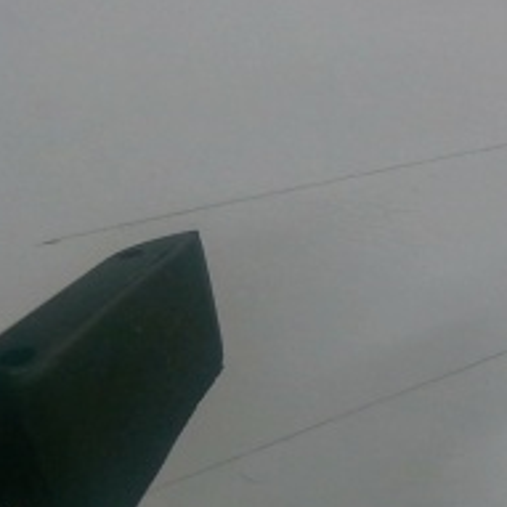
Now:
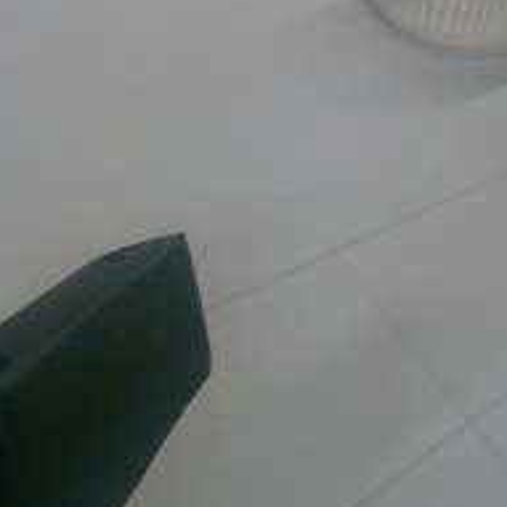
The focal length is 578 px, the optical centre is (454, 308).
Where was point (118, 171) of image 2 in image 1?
[353, 44]
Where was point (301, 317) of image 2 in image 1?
[495, 185]
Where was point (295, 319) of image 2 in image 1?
[490, 186]
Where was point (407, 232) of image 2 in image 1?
out of view
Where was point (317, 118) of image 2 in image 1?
out of view
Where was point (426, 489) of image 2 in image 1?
out of view
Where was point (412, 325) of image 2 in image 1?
out of view
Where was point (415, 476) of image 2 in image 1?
out of view
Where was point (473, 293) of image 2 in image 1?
out of view
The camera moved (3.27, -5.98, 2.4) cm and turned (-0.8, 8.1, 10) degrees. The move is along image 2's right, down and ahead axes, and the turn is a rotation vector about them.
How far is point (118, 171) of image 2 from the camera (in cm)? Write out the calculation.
Match in image 1: (353, 44)
Lens distortion: small
Corrected for the turn = (353, 44) rotated by (0.8, -8.1, -10) degrees = (217, 53)
Disparity in y = 53 - 171 = -118 px
Pixels from centre = 53 - 308 = -255 px
Depth = (focal length * move down - pixels from centre * move ahead) / disparity = (578 * (-5.98) - (-255) * 2.4) / (-118) = (-3456.44 - (-612)) / (-118) = -2844.44 / (-118) = 24.1 cm
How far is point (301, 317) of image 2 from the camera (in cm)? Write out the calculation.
Match in image 1: (495, 185)
Lens distortion: small
Corrected for the turn = (495, 185) rotated by (0.8, -8.1, -10) degrees = (391, 178)
Disparity in y = 178 - 317 = -139 px
Pixels from centre = 178 - 308 = -130 px
Depth = (focal length * move down - pixels from centre * move ahead) / disparity = (578 * (-5.98) - (-130) * 2.4) / (-139) = (-3456.44 - (-312)) / (-139) = -3144.44 / (-139) = 22.6 cm
